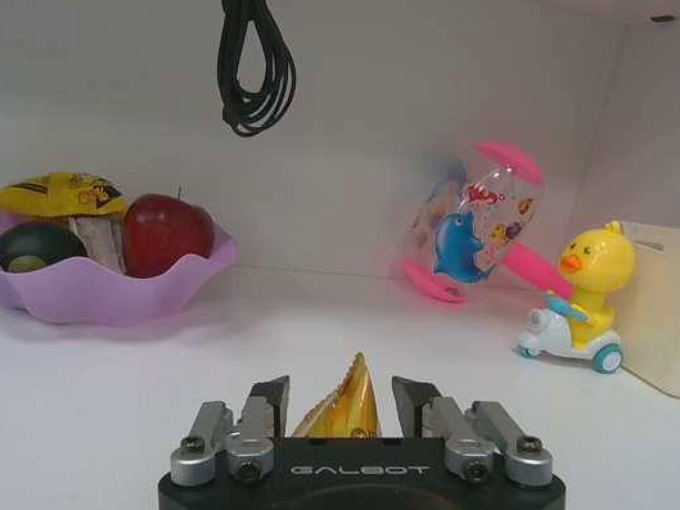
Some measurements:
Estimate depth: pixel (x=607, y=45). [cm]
61.3 cm
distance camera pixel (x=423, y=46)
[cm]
55.2 cm
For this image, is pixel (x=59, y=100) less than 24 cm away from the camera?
No
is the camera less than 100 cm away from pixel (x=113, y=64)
Yes
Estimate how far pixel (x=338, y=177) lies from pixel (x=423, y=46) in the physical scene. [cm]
16.5 cm
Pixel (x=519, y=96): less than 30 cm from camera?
No
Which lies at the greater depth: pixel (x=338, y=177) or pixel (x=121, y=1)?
Pixel (x=338, y=177)
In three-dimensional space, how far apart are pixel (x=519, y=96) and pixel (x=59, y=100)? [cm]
49.5 cm
